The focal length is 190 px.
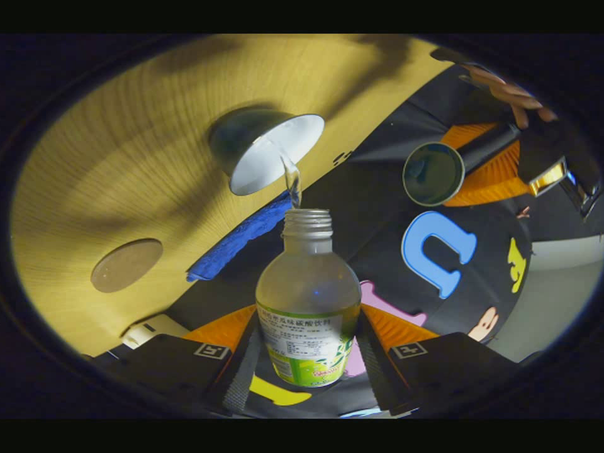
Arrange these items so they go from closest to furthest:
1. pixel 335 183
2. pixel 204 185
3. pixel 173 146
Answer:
pixel 173 146
pixel 204 185
pixel 335 183

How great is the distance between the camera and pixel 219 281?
1.627ft

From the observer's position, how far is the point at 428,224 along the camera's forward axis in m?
0.565

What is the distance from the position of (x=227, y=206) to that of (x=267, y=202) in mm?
160

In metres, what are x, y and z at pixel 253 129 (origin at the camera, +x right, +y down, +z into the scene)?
(-0.029, -0.067, 0.097)

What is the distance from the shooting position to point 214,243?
35.4 centimetres

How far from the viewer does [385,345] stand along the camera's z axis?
2.78 inches

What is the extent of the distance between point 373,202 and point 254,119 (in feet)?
1.981

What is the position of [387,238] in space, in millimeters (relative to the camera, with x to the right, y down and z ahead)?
(271, 38, 564)

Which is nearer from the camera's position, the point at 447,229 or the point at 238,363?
the point at 238,363

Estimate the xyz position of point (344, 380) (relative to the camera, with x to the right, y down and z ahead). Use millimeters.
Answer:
(122, 508, 357)

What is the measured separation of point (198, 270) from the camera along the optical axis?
1.127 feet

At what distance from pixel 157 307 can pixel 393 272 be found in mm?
666

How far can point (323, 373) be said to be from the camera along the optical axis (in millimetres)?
94

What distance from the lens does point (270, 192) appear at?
38.5 centimetres

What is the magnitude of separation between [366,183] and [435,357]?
714 millimetres

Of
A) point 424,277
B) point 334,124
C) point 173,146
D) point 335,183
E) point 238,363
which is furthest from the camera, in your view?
point 335,183

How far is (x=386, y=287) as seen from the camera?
0.493 metres

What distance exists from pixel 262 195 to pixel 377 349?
342mm

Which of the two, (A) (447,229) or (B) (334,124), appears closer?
(B) (334,124)

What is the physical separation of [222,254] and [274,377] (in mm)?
429

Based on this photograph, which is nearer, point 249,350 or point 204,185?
point 249,350

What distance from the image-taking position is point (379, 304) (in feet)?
1.541
